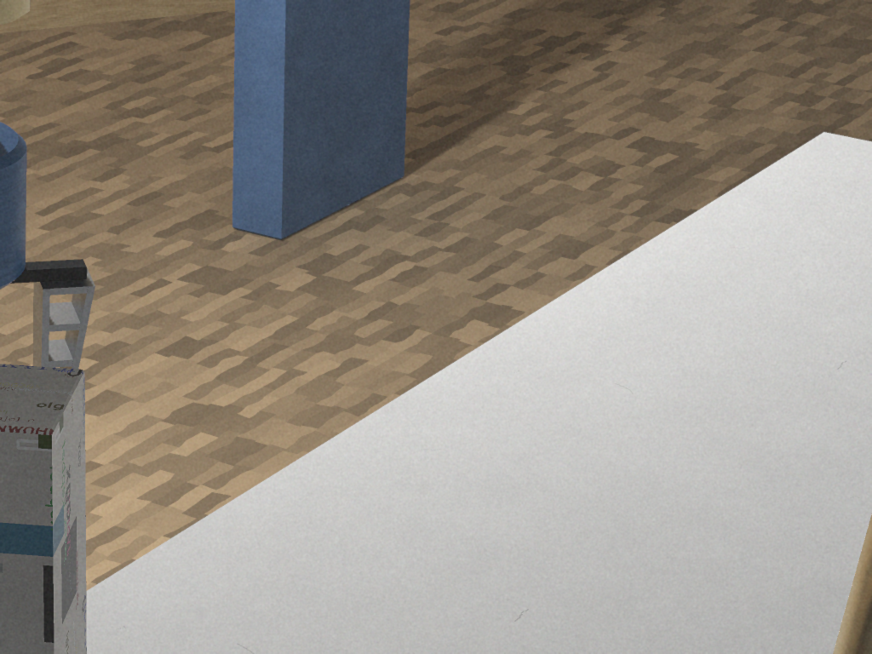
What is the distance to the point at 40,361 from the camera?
4.536 ft

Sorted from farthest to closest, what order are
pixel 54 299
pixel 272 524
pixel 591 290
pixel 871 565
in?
pixel 54 299
pixel 591 290
pixel 272 524
pixel 871 565

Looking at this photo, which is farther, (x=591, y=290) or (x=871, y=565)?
(x=591, y=290)

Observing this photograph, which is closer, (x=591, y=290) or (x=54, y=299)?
(x=591, y=290)

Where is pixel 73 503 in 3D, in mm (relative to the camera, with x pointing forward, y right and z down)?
(1036, -120, 59)

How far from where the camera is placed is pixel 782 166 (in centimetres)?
218.5

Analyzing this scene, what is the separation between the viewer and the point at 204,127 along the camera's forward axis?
4248 mm

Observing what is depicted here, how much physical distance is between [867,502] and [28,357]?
1927 millimetres

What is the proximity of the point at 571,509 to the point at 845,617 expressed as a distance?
0.659 metres

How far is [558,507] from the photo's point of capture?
164.5 cm

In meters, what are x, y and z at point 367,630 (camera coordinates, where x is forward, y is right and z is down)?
(1.506, -0.033, 0.147)

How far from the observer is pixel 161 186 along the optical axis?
13.175 feet

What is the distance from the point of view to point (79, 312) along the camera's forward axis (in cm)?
138.0

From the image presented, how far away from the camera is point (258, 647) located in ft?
4.873

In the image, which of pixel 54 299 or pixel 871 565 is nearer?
pixel 871 565

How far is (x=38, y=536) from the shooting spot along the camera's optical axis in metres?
1.004

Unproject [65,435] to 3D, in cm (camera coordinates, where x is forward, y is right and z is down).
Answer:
(101.3, -12.0, 3.5)

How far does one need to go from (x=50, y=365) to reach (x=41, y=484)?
39.0 centimetres

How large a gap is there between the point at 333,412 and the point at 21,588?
2.340 metres

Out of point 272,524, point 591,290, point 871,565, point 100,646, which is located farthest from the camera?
point 591,290

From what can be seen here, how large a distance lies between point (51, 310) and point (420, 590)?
0.268 meters

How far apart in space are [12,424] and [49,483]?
22 millimetres

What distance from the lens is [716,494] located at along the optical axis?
1667mm
